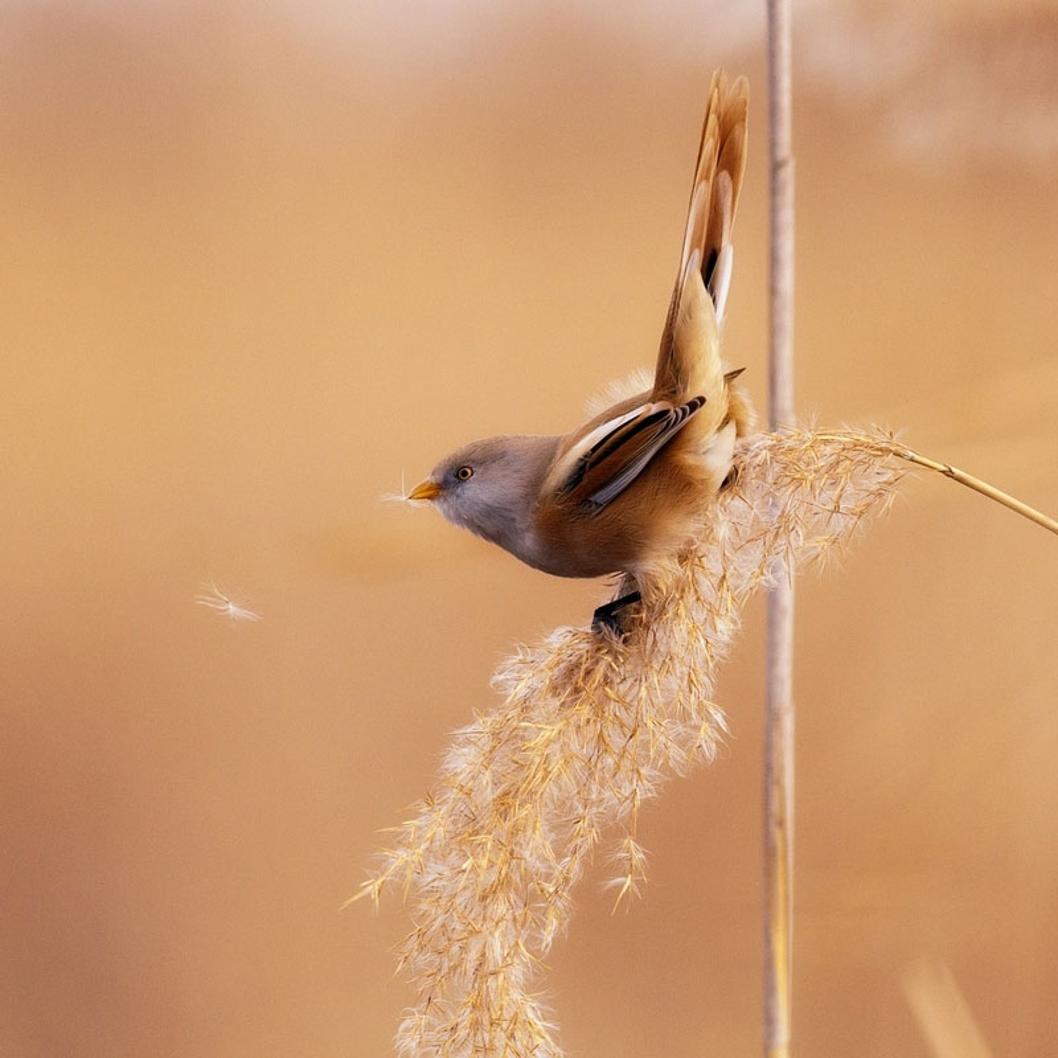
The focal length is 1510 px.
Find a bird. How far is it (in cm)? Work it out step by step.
Pixel: (636, 434)
Opposite edges: (549, 573), (747, 85)
Size in pixels = √((747 − 549)² + (573 − 85)²) = 527 px
True size ≈ 11.3 cm
Distance = focal length × true size ÷ size in pixels = 1510 × 11.3 ÷ 527 = 32.4 cm
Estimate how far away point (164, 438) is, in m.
0.403
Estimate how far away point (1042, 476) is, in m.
0.433
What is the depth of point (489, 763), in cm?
31.5
